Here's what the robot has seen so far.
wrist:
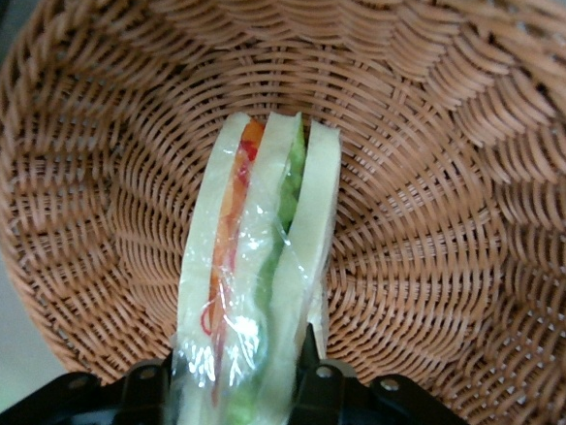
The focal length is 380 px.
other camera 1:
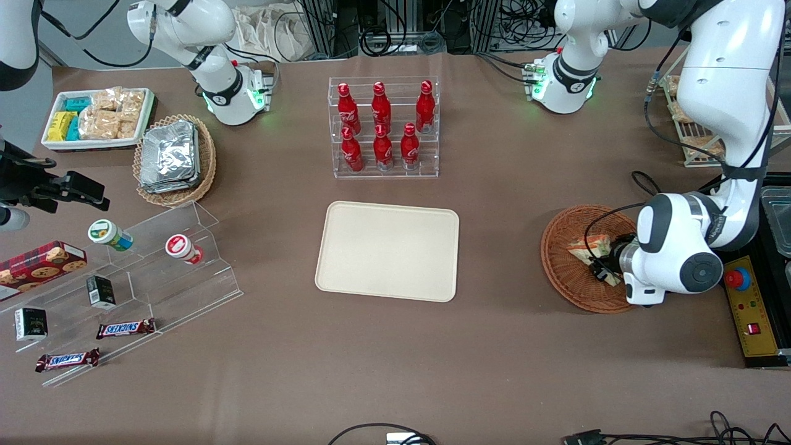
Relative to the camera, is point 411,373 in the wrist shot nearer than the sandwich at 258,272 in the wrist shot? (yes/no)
no
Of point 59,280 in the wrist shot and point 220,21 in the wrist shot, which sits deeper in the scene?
point 59,280 in the wrist shot
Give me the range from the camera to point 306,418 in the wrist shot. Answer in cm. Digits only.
8.8
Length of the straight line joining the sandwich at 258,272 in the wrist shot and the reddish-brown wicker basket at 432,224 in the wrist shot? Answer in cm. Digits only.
9.0
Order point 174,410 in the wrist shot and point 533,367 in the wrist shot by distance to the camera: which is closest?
point 174,410 in the wrist shot
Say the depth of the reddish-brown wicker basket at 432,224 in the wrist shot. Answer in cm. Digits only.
17.1
